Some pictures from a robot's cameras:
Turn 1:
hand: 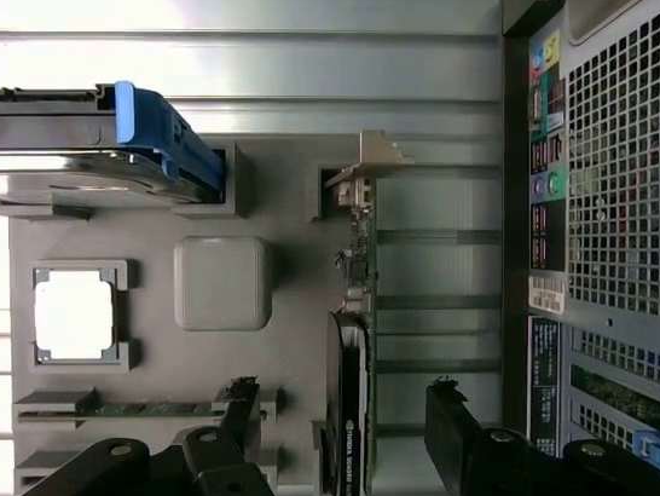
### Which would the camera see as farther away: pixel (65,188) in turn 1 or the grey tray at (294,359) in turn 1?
the grey tray at (294,359) in turn 1

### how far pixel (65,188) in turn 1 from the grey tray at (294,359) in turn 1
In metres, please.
0.160m

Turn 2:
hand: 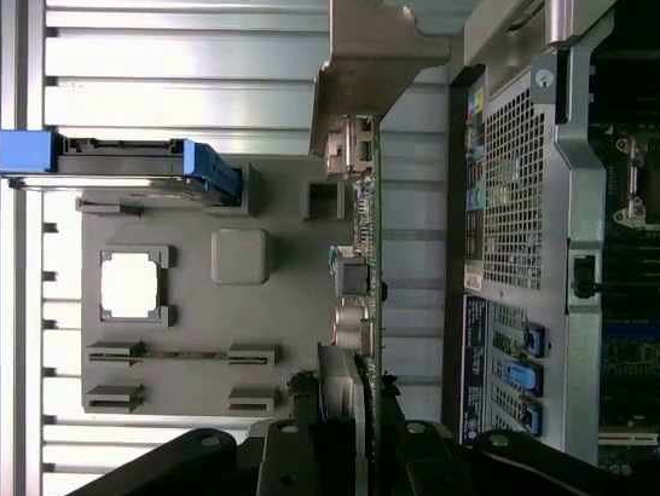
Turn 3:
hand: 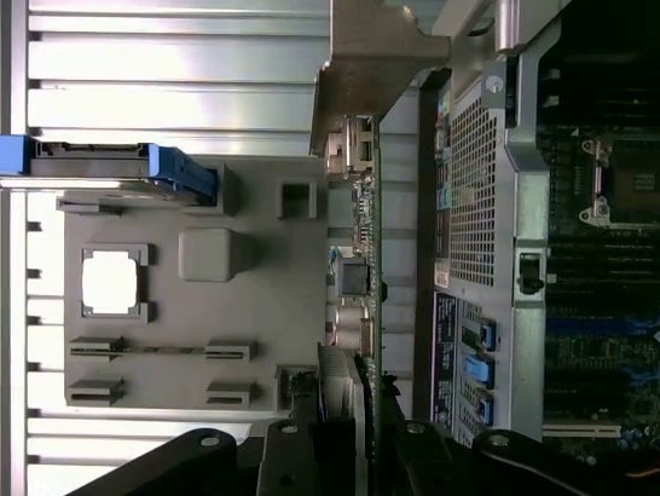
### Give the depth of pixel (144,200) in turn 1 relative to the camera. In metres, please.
0.224m

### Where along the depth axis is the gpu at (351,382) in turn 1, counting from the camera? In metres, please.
0.207m

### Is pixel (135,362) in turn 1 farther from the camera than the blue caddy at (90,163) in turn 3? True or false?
true

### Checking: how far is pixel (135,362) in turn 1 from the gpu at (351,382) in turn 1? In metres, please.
0.141m

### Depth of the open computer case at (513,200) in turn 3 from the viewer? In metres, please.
0.232m

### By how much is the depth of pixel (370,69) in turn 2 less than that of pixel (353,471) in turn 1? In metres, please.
0.104m

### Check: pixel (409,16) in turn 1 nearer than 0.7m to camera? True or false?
true

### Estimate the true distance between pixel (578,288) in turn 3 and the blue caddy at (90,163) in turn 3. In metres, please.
0.356m

